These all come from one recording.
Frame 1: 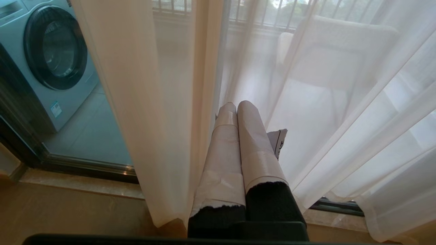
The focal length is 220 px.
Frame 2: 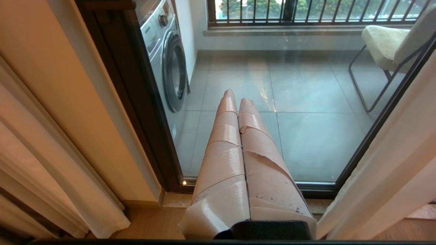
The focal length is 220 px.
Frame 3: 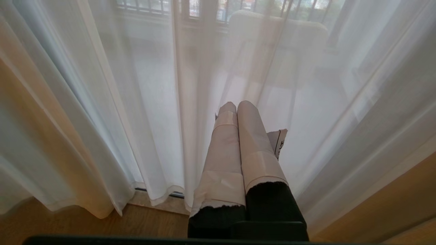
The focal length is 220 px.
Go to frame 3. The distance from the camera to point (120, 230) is 42.0 inches.
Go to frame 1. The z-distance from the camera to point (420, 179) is 31.6 inches.
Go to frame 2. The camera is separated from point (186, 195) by 47.7 inches.
